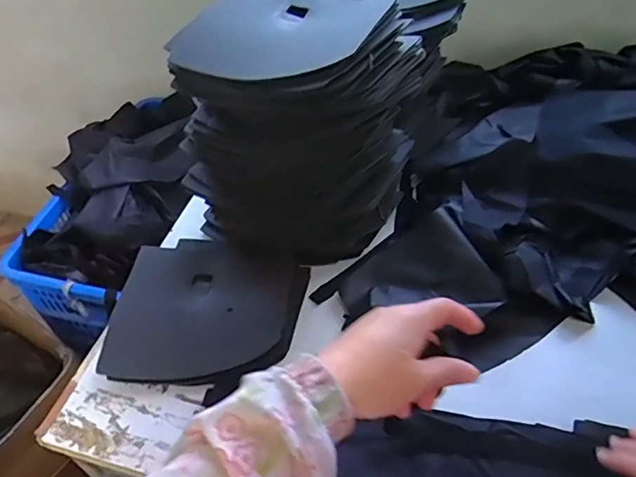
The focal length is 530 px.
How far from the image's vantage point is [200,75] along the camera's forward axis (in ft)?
1.924

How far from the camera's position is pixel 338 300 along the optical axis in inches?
26.91

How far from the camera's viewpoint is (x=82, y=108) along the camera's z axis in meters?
1.392

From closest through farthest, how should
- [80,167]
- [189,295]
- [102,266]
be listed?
[189,295] → [102,266] → [80,167]

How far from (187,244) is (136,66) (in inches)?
28.33

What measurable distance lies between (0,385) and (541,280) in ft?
3.334

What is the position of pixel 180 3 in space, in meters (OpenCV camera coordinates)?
(-0.295, -0.503, 1.125)

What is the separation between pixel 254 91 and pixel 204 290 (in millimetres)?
268

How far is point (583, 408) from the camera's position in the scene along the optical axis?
23.06 inches

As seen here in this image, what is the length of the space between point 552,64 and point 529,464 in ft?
2.169

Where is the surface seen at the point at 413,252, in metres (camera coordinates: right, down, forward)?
(0.122, 0.018, 0.669)

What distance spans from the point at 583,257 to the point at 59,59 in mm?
1257

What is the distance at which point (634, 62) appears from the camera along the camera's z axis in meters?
0.862

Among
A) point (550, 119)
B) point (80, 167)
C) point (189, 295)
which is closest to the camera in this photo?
point (189, 295)

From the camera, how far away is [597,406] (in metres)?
0.588

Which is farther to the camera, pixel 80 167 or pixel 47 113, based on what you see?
pixel 47 113

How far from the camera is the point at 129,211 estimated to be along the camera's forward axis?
1.051m

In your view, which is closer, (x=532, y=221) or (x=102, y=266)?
(x=532, y=221)

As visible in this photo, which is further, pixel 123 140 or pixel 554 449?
pixel 123 140

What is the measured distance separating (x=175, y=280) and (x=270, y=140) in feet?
0.756

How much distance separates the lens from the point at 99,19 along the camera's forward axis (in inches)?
47.87

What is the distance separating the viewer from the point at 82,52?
1275mm

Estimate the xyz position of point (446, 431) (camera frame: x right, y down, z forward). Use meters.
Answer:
(0.133, 0.200, 0.546)
